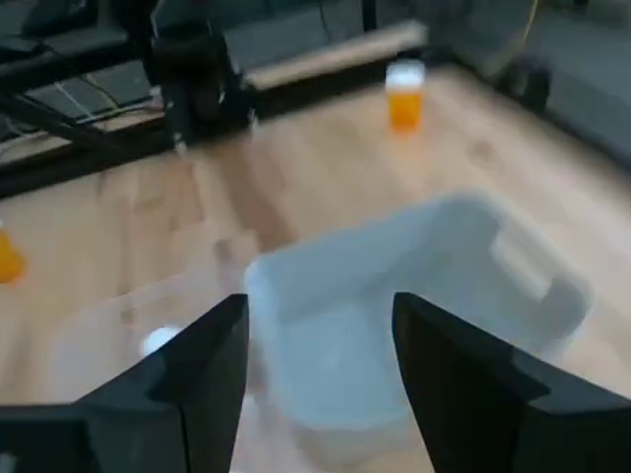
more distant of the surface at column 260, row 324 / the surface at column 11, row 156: The surface at column 11, row 156
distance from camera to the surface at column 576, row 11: 3023 millimeters
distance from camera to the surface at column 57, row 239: 507 millimeters
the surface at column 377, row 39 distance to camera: 799 millimeters
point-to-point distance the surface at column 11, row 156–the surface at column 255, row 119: 374 millimeters
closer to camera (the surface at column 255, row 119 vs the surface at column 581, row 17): The surface at column 255, row 119
